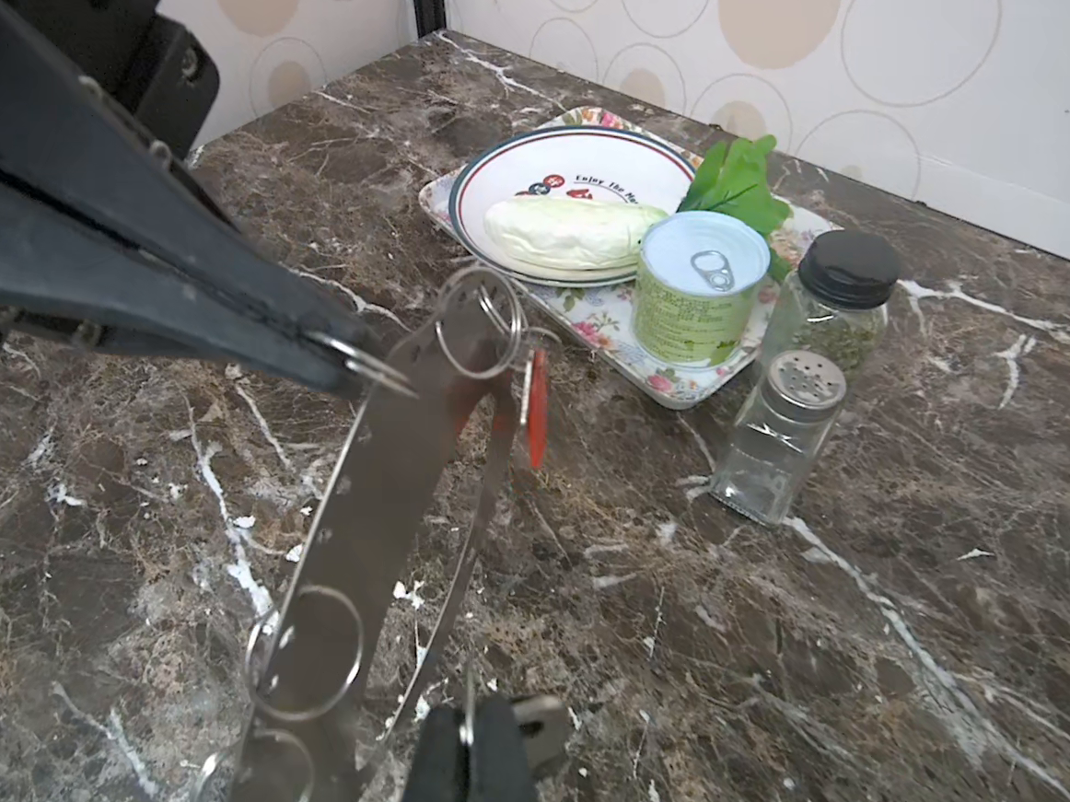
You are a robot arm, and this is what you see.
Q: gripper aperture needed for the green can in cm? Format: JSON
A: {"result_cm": 6.7}
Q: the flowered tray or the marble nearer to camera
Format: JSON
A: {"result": "marble"}
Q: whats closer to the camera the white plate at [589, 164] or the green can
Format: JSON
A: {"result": "green can"}
